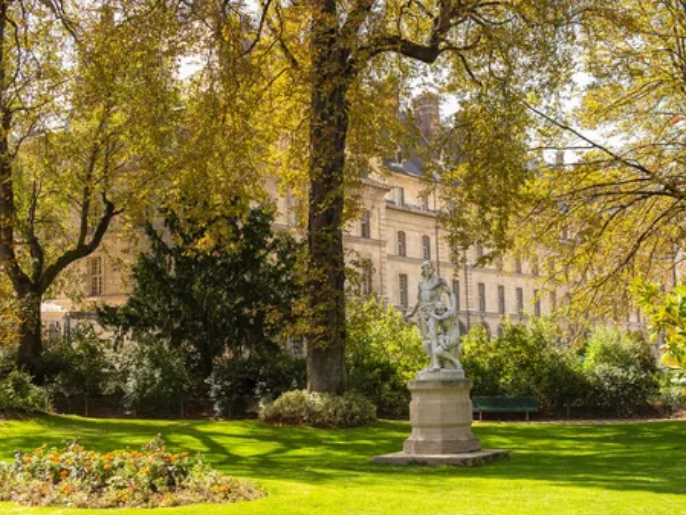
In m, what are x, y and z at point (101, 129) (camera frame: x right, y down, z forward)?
(-6.26, -3.33, 25.47)

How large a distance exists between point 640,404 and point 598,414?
1.35m

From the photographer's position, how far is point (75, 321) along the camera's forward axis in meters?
35.7

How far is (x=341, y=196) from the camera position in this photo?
21537 mm

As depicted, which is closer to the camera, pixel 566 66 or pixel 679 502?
pixel 679 502

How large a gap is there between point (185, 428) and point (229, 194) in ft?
17.0

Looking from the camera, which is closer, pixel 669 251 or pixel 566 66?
pixel 566 66

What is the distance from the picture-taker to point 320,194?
22.3 meters

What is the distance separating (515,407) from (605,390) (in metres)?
3.35

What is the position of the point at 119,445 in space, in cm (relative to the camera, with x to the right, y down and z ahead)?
(-397, 334, 1746)

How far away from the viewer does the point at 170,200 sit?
75.2 ft

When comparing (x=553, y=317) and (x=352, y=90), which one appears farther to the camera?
(x=553, y=317)

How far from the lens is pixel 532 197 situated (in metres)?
23.6

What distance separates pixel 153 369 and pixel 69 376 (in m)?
2.76

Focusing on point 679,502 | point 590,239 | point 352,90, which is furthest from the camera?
point 590,239

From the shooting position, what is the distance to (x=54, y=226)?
3181cm

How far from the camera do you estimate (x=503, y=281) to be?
247ft

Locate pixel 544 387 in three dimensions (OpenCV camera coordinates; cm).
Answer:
(593, 382, 2862)

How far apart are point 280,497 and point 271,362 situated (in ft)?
49.3

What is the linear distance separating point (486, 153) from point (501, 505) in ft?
40.9

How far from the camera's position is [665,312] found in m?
4.13

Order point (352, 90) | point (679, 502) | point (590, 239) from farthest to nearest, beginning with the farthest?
point (590, 239) → point (352, 90) → point (679, 502)

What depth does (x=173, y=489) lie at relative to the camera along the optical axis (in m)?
10.5
